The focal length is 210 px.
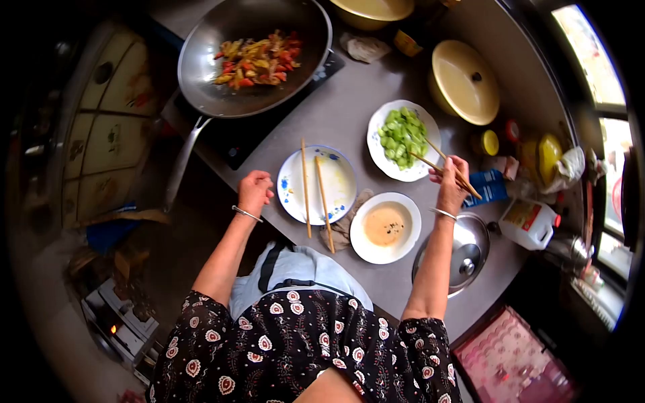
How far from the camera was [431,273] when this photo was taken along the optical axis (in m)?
0.325

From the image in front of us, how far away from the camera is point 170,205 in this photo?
0.336 metres

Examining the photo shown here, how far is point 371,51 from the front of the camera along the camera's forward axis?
1.365 feet

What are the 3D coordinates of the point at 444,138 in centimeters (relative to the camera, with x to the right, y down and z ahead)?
(38.4, -19.3, 55.1)

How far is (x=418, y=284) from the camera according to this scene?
33.9 centimetres

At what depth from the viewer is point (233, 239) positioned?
1.158 ft

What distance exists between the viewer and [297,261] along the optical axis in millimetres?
449

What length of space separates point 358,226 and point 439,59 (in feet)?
1.531

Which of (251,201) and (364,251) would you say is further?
(364,251)

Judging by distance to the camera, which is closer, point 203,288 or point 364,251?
point 203,288

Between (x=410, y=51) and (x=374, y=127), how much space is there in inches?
9.55

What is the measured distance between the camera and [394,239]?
550 mm

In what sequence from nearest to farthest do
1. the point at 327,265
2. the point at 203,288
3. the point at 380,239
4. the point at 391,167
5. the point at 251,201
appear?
the point at 203,288 → the point at 251,201 → the point at 327,265 → the point at 391,167 → the point at 380,239

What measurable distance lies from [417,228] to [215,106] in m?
0.573

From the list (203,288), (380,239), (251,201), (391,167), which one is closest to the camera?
(203,288)

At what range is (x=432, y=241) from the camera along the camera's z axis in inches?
13.35

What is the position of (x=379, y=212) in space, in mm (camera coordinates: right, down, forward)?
(148, 33, 528)

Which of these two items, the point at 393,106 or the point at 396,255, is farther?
the point at 396,255

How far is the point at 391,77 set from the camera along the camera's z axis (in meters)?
0.510

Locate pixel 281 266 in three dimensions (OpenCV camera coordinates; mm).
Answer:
(-89, 144, 429)

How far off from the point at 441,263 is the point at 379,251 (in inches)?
8.42

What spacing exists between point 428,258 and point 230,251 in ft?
1.190

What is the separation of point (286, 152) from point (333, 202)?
0.170 m
